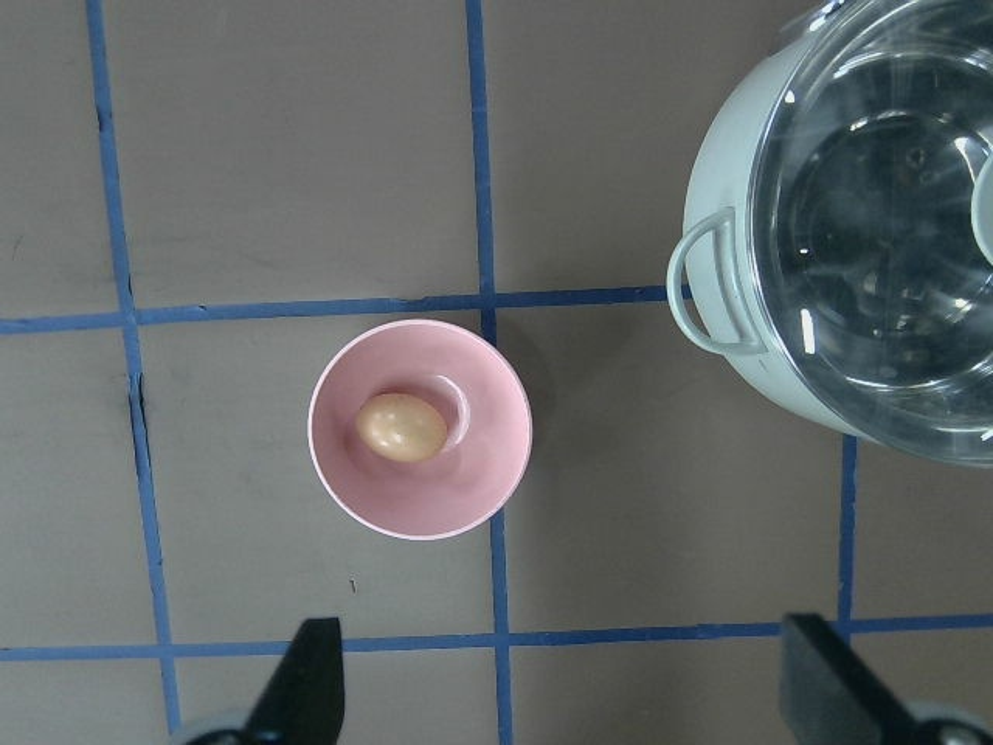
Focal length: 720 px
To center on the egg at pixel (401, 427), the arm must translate left.
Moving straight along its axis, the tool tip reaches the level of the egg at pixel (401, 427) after twenty-nine centimetres.
